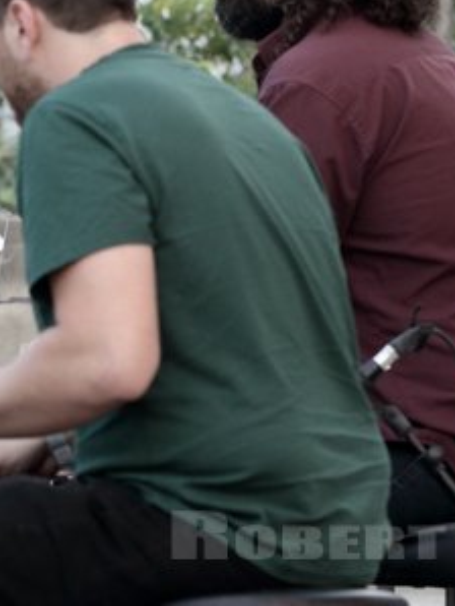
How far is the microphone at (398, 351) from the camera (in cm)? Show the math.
Edge pixels: (361, 376), (430, 325)
Physical size across the view: about 13.8 cm
Apparent size = sqrt((430 - 361)^2 + (376 - 325)^2) = 86 px
Focal length: about 2150 px
Distance from the camera = focal length * physical size / apparent size = 2150 * 13.8 / 86 = 345.0 cm
